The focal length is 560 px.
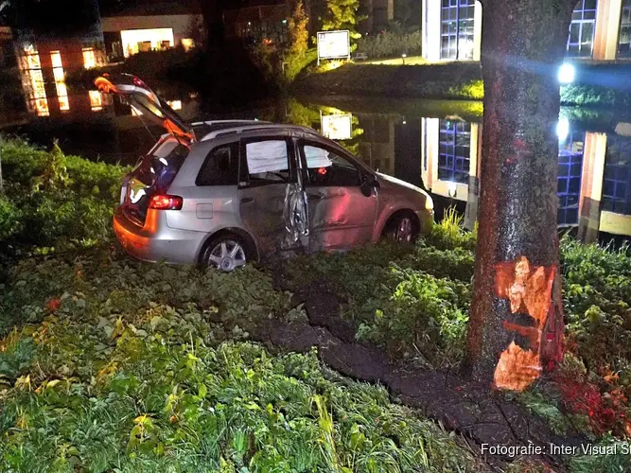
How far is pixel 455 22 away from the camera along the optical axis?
32438mm

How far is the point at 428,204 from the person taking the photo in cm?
761

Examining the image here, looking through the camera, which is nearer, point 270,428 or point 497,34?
point 270,428

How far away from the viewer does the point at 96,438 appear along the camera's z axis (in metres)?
3.09

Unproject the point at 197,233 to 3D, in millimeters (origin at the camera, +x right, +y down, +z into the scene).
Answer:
(-1269, -35, 6018)

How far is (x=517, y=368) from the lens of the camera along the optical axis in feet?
12.7

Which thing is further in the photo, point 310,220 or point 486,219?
point 310,220

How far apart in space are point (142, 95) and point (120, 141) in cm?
1399

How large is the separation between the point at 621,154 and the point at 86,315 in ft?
48.7

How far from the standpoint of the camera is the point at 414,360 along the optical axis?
4.24m

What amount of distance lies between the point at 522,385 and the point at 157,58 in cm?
4404

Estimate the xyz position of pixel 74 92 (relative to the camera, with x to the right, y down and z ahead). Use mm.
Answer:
(-15625, -9346, 36372)

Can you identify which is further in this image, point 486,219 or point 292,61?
point 292,61

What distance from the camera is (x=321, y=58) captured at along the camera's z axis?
120ft

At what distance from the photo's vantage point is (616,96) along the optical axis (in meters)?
23.5

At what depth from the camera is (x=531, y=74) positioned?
11.6 ft

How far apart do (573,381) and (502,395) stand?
48 centimetres

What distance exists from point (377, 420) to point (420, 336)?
1.32 m

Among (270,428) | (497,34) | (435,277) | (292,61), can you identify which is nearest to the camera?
(270,428)

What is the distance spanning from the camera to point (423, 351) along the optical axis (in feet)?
14.3

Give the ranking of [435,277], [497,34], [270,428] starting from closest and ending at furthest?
[270,428] < [497,34] < [435,277]

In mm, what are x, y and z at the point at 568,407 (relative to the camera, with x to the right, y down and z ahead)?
(1653, 1117, 3648)

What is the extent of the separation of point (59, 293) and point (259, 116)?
20.0 meters
